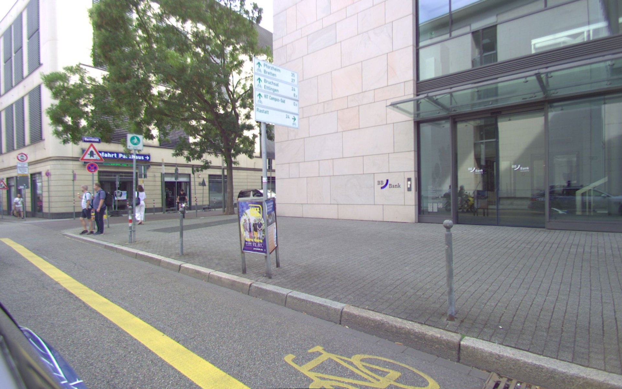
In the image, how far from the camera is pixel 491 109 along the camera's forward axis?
9.40 m

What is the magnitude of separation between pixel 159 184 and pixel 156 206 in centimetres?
187

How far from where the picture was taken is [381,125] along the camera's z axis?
1150cm

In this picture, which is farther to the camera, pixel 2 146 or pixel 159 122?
pixel 2 146

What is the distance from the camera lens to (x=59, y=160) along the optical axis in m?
22.8

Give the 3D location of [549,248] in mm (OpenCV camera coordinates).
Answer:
(4694, 1037, 6222)

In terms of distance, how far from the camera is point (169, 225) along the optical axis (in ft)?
43.6

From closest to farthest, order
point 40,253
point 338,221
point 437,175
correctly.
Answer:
point 40,253
point 338,221
point 437,175

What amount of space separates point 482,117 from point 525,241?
169 inches

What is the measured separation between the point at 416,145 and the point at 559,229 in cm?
450

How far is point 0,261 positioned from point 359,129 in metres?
10.8

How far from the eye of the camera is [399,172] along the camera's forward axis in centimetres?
1106

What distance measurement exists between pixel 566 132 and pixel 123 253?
2687cm

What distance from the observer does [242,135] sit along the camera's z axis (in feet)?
71.5

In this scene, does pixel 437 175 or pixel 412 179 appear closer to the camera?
pixel 412 179

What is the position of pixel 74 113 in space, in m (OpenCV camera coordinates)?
(-10.88, -3.63, 15.17)

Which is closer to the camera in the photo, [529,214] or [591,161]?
[529,214]

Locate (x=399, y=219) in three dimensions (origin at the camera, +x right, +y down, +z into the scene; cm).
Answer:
(322, 86, 1111)

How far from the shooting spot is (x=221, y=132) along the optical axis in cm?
1918

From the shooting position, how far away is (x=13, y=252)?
873 centimetres

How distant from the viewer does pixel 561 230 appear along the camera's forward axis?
8.05m

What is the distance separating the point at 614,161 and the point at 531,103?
800 inches

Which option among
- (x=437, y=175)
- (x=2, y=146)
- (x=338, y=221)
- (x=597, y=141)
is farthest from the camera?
(x=2, y=146)
